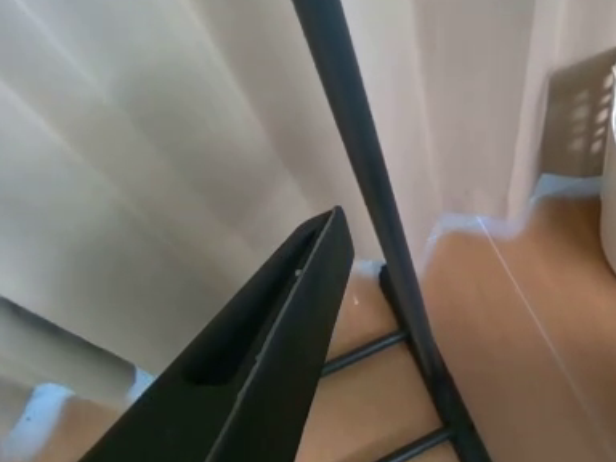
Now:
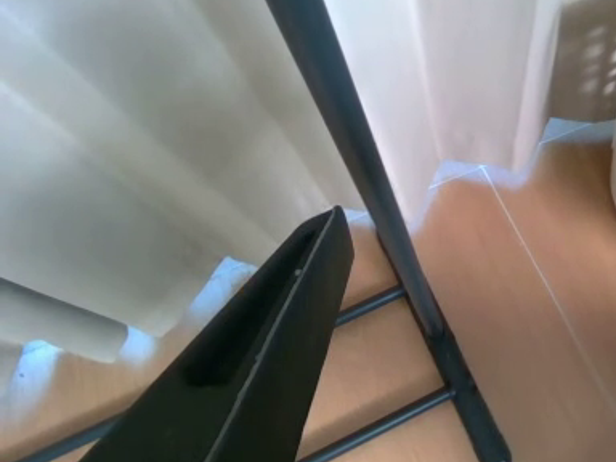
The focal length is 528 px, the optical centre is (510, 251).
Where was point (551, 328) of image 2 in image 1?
[545, 369]
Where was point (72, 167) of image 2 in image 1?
[108, 211]
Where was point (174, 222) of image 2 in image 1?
[191, 265]
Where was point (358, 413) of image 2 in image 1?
[358, 454]
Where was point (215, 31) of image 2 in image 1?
[246, 92]
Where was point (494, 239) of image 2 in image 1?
[491, 286]
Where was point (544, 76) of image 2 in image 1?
[536, 134]
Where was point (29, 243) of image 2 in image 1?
[62, 280]
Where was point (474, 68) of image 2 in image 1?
[472, 126]
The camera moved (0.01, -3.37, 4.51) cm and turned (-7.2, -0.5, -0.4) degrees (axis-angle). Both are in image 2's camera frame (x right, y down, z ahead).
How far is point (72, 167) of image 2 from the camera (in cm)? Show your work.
Same point in image 1: (108, 211)
Lens distortion: small
Without the rotation = (108, 211) rotated by (7.2, 0.5, 0.4) degrees = (109, 141)
Shift in x = 109 - 72 = 37 px
Pixels from centre = 109 - 510 = -401 px
Depth = (focal length × move right - pixels from centre × move ahead) / shift = (528 × 0.01 - (-401) × 4.51) / 37 = (5.28 - (-1808.51)) / 37 = 1813.79 / 37 = 49.0 cm
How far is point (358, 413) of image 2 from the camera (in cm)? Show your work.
Same point in image 1: (358, 454)
Lens distortion: small
Without the rotation = (358, 454) rotated by (7.2, 0.5, 0.4) degrees = (368, 380)
Shift in y = 380 - 413 = -33 px
Pixels from centre = 380 - 251 = 129 px
Depth = (focal length × move down - pixels from centre × move ahead) / shift = (528 × (-3.37) - 129 × 4.51) / (-33) = (-1779.36 - 581.79) / (-33) = -2361.15 / (-33) = 71.5 cm
